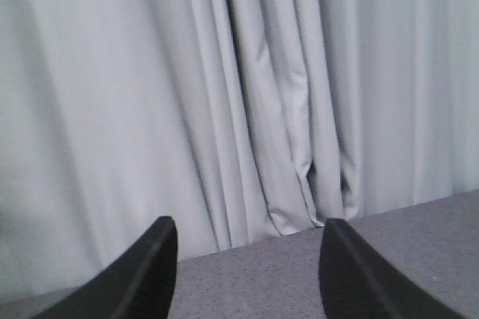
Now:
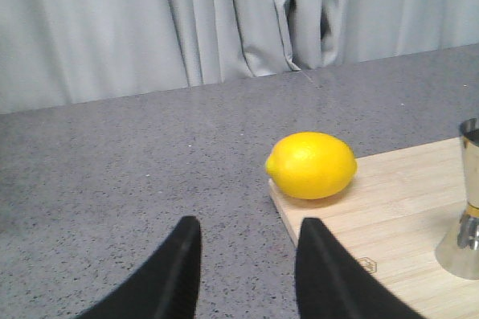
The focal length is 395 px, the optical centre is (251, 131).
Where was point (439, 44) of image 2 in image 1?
[453, 189]
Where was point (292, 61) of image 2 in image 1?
[316, 220]
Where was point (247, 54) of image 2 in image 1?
[273, 214]
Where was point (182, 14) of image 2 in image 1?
[212, 187]
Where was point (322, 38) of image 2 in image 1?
[343, 196]
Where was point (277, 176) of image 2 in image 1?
out of view
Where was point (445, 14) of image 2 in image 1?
[455, 162]
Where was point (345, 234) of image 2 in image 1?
out of view
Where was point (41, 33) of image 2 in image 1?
[81, 217]
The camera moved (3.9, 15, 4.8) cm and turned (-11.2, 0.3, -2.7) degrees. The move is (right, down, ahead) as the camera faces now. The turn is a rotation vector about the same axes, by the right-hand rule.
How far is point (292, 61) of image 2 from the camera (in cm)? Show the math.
Same point in image 1: (316, 220)
Lens distortion: small
Without the rotation = (316, 220) rotated by (11.2, -0.3, 2.7) degrees = (310, 144)
Parallax in y = 144 - 61 = 83 px
Pixels from centre = 144 - 131 = 13 px
Depth = (focal length · move down - pixels from centre · move ahead) / parallax = (395 · 15 - 13 · 4.8) / 83 = (5925 - 62.4) / 83 = 5862.6 / 83 = 70.6 cm
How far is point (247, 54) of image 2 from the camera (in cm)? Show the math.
Same point in image 1: (273, 214)
Lens distortion: small
Without the rotation = (273, 214) rotated by (11.2, -0.3, 2.7) degrees = (268, 136)
Parallax in y = 136 - 54 = 82 px
Pixels from centre = 136 - 131 = 5 px
Depth = (focal length · move down - pixels from centre · move ahead) / parallax = (395 · 15 - 5 · 4.8) / 82 = (5925 - 24) / 82 = 5901 / 82 = 72.0 cm
